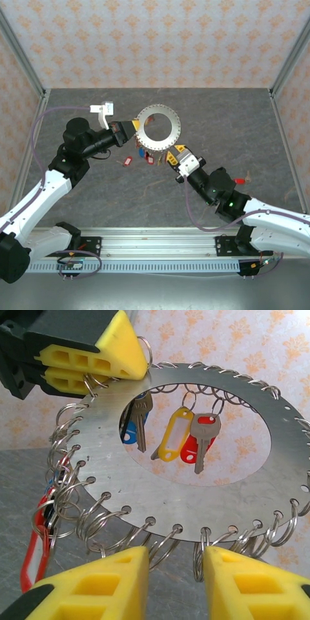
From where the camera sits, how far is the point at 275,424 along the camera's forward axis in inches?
5.64

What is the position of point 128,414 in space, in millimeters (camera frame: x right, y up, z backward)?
(-16, 32, -164)

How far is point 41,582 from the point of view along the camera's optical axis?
6.9cm

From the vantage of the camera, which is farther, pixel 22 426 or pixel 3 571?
pixel 22 426

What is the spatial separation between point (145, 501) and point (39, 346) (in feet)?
0.35

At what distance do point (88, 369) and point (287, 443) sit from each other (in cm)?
12.5

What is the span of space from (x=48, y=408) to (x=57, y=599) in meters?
0.79

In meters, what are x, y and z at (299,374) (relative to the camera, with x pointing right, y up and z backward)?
(0.317, 0.199, -0.525)

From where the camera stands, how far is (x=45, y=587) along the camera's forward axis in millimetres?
66

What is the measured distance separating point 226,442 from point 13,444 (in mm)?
594

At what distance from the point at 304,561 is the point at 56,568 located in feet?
1.72

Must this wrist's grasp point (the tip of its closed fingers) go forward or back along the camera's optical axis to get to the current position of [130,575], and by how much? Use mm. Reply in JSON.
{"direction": "back", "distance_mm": 24}

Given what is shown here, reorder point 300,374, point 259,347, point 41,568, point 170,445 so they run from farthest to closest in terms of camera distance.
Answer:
point 259,347, point 300,374, point 170,445, point 41,568

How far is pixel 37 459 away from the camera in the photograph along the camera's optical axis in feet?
2.20

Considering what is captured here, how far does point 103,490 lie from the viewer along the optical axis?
0.374ft

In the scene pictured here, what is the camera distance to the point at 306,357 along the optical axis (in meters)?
0.51

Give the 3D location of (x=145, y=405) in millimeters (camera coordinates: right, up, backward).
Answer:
(-7, 45, -190)

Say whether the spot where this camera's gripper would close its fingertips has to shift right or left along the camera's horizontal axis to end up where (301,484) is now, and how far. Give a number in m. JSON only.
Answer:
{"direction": "right", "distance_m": 0.061}

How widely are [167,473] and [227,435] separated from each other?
224 mm

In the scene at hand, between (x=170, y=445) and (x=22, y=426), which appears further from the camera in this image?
(x=22, y=426)

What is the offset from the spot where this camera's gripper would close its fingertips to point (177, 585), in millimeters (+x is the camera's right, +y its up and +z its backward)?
(31, -179, -354)

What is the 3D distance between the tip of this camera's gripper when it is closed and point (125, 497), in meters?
0.04

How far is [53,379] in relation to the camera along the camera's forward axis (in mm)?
171

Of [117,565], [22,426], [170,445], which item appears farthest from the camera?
[22,426]

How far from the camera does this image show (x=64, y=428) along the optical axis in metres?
0.14

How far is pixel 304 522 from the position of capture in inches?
21.58

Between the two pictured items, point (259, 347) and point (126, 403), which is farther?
point (259, 347)
